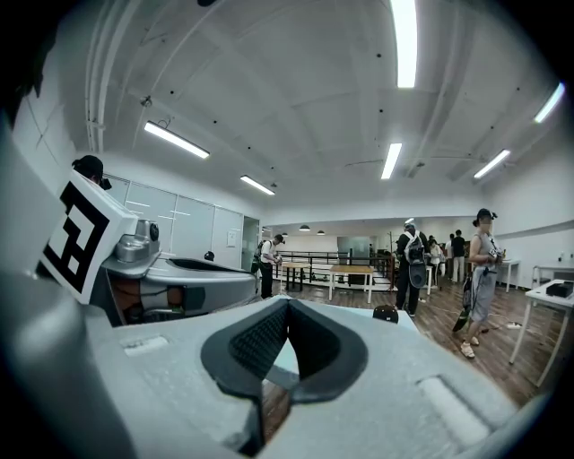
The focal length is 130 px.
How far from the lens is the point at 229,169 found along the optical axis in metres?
3.742

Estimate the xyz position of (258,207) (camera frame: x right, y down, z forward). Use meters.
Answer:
(-1.208, -0.943, 5.200)

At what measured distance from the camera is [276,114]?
84.17 inches

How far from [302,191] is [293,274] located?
9.501 feet

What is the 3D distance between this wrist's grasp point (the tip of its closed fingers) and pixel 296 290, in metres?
3.966

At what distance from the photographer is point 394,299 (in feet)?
8.403

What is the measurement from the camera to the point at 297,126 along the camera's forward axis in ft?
8.002

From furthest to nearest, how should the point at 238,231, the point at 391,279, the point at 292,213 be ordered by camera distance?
the point at 292,213 → the point at 238,231 → the point at 391,279

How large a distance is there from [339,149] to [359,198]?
5.507ft

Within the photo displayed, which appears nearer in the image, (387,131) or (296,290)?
(387,131)

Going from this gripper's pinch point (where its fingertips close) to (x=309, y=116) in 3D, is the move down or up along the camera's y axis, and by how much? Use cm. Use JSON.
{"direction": "up", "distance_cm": 230.5}

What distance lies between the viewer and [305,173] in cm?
390.0

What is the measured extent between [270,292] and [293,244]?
389.4 centimetres

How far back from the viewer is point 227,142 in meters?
2.687

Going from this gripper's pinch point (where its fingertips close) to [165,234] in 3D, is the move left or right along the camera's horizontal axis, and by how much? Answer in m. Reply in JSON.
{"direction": "left", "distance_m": 2.665}

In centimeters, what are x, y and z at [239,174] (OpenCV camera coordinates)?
(-162.5, -184.4, 402.4)

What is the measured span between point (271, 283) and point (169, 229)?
102.70 inches

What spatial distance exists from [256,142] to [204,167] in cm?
159.2

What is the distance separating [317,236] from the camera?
616.1 cm

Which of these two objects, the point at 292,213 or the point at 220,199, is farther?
the point at 292,213

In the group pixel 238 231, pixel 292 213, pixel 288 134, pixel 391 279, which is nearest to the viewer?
pixel 288 134

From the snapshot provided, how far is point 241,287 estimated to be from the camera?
112 mm

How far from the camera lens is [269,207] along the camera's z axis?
17.377 feet

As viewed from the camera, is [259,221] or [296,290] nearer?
[296,290]

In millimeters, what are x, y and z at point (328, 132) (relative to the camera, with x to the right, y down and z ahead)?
(854, -2167, 2504)

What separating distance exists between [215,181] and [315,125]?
300.6 centimetres

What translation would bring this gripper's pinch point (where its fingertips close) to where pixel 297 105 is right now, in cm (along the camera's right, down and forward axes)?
(14.9, -235.1, 182.6)
